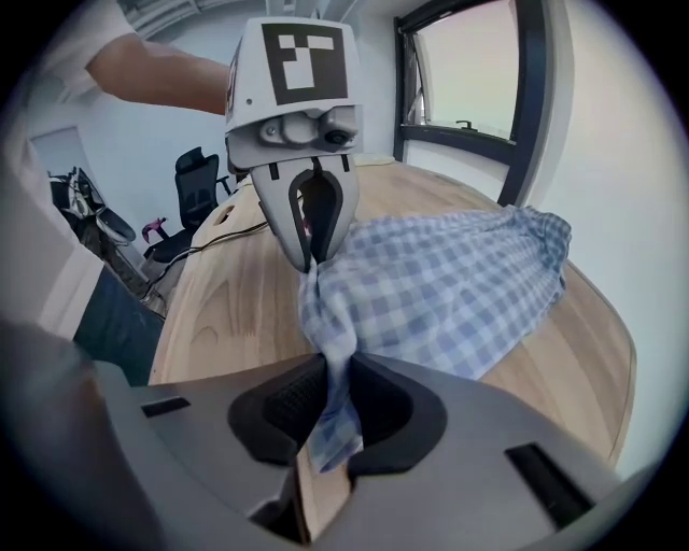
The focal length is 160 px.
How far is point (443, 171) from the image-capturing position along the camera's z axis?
2.660ft

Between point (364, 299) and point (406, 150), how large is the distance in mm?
1414

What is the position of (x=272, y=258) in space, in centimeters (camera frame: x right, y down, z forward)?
(-9.0, -1.8, 20.8)

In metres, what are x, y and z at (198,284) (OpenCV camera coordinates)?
(-0.195, 0.017, 0.183)

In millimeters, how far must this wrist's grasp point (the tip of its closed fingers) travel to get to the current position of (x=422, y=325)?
73

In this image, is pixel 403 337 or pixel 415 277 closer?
pixel 403 337

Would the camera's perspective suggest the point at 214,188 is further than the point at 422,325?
Yes

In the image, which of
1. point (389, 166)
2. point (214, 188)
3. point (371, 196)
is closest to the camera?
point (371, 196)

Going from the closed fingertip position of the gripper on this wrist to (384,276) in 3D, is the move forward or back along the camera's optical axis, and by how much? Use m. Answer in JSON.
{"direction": "forward", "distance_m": 0.028}

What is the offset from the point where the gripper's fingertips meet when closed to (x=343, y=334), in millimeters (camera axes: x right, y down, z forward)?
(9, -10, 2)

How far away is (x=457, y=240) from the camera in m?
0.17

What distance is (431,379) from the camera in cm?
6.1

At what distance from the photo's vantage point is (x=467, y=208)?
11.56 inches

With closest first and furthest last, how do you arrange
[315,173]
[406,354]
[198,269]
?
[406,354]
[315,173]
[198,269]

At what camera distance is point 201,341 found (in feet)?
0.42

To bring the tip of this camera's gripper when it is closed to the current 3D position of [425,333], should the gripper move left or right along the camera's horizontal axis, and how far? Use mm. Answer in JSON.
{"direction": "right", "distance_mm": 73}

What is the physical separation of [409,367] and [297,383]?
0.191 feet

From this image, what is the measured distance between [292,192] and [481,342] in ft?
0.67

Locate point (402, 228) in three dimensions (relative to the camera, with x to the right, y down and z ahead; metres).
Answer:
(0.075, -0.053, 0.190)

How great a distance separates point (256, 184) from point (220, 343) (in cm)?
14.4

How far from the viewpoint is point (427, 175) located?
0.48 metres

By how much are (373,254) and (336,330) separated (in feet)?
0.28

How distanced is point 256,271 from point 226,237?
146mm

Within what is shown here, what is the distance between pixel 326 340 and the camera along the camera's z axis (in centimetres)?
10.6

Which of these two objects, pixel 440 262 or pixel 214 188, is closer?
pixel 440 262

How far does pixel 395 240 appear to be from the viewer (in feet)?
0.57

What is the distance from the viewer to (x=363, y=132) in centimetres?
93.7
